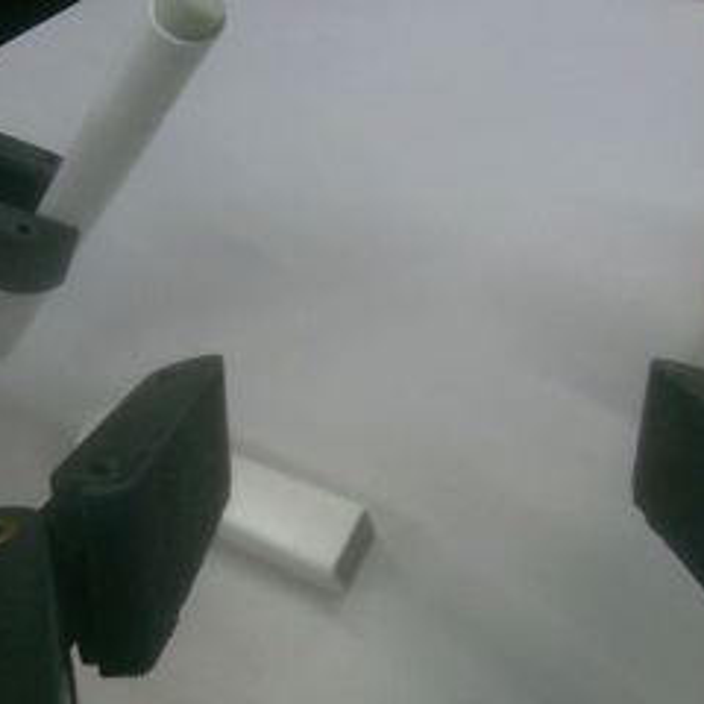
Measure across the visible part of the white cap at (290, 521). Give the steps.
True size ≈ 2.3 cm
Opposite edges: (270, 562), (310, 484)
Size in pixels = sqrt((310 - 270)^2 + (562 - 484)^2) = 88 px
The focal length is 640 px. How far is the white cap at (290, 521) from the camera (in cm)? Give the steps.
Distance from the camera = focal length * true size / size in pixels = 640 * 2.3 / 88 = 16.7 cm
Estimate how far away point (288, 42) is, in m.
0.375
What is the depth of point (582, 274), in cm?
22.3
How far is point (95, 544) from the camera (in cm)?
6.3
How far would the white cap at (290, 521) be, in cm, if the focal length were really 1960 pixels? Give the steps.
Distance from the camera = focal length * true size / size in pixels = 1960 * 2.3 / 88 = 51.2 cm
